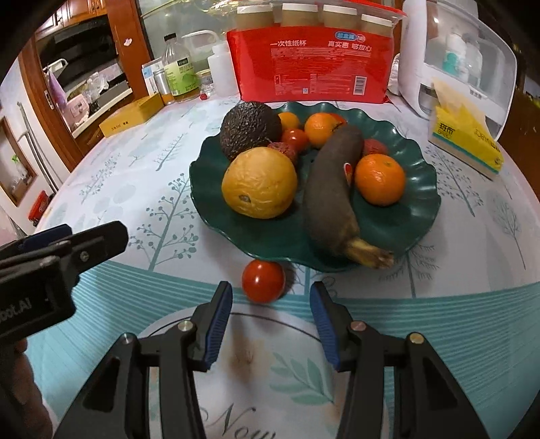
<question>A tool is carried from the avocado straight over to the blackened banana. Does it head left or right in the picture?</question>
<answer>Right.</answer>
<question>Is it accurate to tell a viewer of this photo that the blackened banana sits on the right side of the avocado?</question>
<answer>Yes.</answer>
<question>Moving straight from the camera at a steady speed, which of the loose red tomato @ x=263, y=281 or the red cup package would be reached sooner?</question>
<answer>The loose red tomato.</answer>
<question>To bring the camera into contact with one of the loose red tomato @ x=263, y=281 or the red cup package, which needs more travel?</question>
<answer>The red cup package.</answer>
